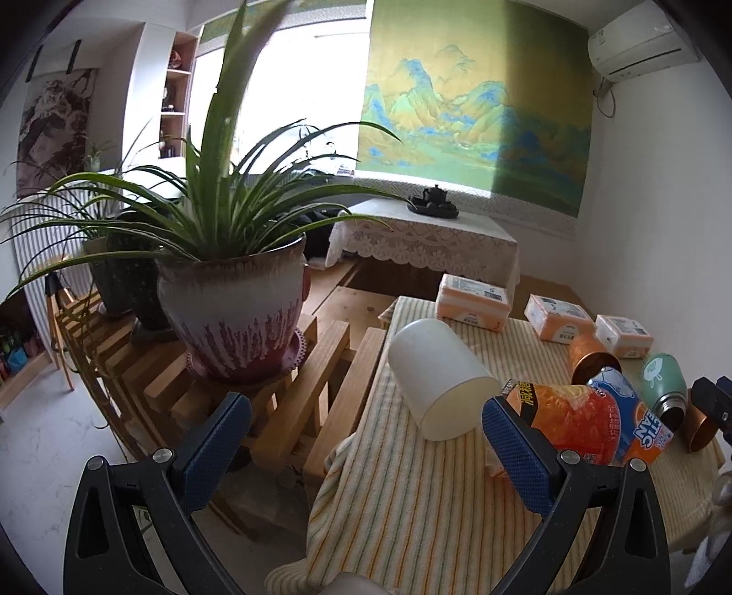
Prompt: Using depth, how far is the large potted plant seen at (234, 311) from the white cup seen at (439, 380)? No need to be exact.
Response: about 17 cm

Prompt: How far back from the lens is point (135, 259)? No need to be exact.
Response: about 25 cm

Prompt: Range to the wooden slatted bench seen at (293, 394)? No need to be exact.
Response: about 29 cm

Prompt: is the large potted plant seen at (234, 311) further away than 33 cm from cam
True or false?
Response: false

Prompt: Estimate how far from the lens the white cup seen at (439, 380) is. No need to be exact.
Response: about 20 cm

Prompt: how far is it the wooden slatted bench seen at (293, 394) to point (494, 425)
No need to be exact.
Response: about 23 cm

